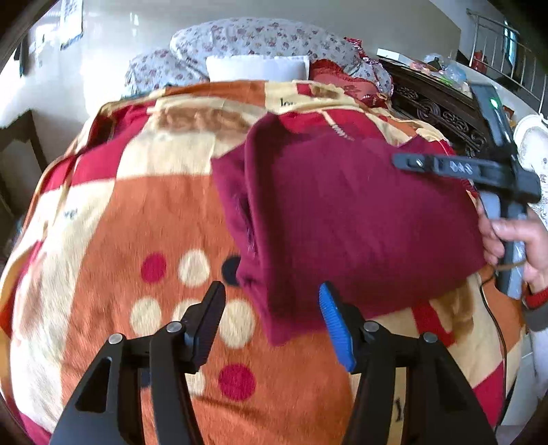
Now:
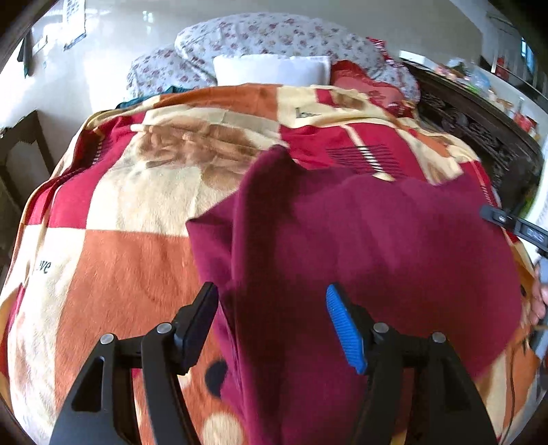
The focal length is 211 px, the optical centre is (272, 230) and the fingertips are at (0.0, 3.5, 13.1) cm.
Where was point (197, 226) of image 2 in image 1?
[218, 162]
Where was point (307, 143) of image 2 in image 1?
[290, 124]
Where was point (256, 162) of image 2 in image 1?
[256, 122]
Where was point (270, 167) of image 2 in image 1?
[266, 125]
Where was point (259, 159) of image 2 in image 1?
[259, 121]
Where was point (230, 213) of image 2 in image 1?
[241, 153]
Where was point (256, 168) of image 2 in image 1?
[258, 125]
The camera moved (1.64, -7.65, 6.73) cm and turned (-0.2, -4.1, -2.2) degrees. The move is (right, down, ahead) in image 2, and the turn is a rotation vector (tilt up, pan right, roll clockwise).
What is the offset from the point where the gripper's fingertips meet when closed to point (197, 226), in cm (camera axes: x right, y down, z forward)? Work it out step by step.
Same point in image 1: (218, 162)
Lens distortion: too large to triangulate
Estimated depth ≈ 14.9 cm
Right of the camera ≈ -5.5 cm
Down from the camera ≈ -0.3 cm
Offset = (right, down, depth) - fingertips = (-5.5, -0.3, 14.9) - (0.0, 3.5, 13.1) = (-5.5, -3.8, 1.8) cm
Would the fingertips close on that exact spot? no
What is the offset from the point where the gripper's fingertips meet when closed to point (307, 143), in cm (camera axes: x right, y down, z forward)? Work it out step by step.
Same point in image 1: (290, 124)
Lens distortion: too large to triangulate
Estimated depth ≈ 31.7 cm
Right of the camera ≈ 5.6 cm
Down from the camera ≈ -14.0 cm
Offset = (right, down, depth) - fingertips = (5.6, -14.0, 31.7) - (0.0, 3.5, 13.1) = (5.6, -17.5, 18.6) cm
Would the fingertips close on that exact spot? no
